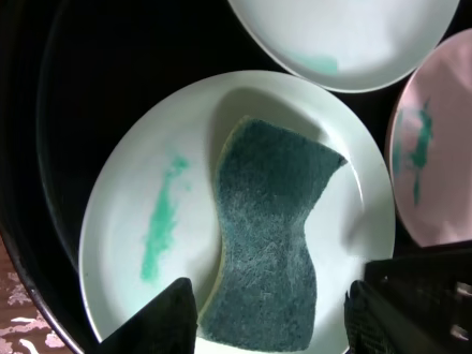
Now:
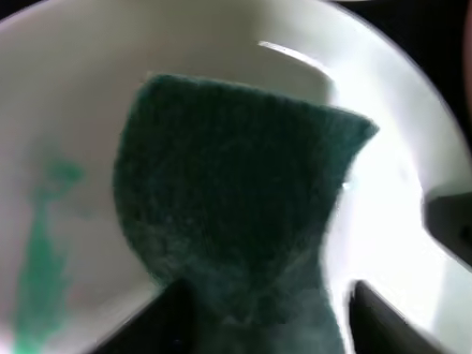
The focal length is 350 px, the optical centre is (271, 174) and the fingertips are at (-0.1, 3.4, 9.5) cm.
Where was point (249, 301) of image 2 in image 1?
[282, 235]
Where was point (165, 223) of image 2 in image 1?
[244, 191]
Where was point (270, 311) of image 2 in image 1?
[288, 242]
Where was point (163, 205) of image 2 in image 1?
[246, 182]
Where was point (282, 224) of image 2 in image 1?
[299, 200]
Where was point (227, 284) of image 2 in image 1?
[272, 225]
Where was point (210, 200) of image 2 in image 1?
[271, 182]
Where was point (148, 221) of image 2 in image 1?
[235, 189]
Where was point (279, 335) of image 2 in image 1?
[289, 256]
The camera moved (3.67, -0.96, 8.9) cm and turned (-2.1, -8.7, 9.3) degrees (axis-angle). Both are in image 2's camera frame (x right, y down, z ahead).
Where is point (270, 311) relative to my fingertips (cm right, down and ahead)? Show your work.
Match in image 1: (288, 242)
Lens distortion: small
With the camera's turn undone = (288, 242) rotated by (2.1, 8.7, -9.3) degrees = (352, 222)
Parallax in y = 222 − 311 = -89 px
Pixels from centre = 222 − 174 = 48 px
Depth = (focal length × move down − pixels from centre × move ahead) ÷ parallax = (350 × (-0.96) − 48 × 8.9) ÷ (-89) = (-336 − 427.2) ÷ (-89) = -763.2 ÷ (-89) = 8.6 cm
Right of the camera = (x − centre x) × depth ÷ focal length = (270 − 271) × 8.6 ÷ 350 = 0.0 cm
Down from the camera = (y − centre y) × depth ÷ focal length = (311 − 174) × 8.6 ÷ 350 = 3.4 cm
Offset = (right, down, depth) − fingertips = (0.0, 3.4, 8.6) − (-0.1, 3.4, 9.5) = (0.1, 0.0, -0.9) cm
Between the fingers? yes
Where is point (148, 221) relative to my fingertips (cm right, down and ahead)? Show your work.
Match in image 1: (235, 189)
Lens distortion: small
With the camera's turn undone = (235, 189) rotated by (2.1, 8.7, -9.3) degrees = (290, 177)
Parallax in x = 290 − 148 = 142 px
Pixels from centre = 290 − 271 = 19 px
Depth = (focal length × move right − pixels from centre × move ahead) ÷ parallax = (350 × 3.67 − 19 × 8.9) ÷ 142 = (1284.5 − 169.1) ÷ 142 = 1115.4 ÷ 142 = 7.9 cm
Right of the camera = (x − centre x) × depth ÷ focal length = (148 − 271) × 7.9 ÷ 350 = -2.8 cm
Down from the camera = (y − centre y) × depth ÷ focal length = (221 − 174) × 7.9 ÷ 350 = 1.1 cm
Offset = (right, down, depth) − fingertips = (-2.8, 1.1, 7.9) − (-0.1, 3.4, 9.5) = (-2.7, -2.3, -1.6) cm
Between the fingers? no
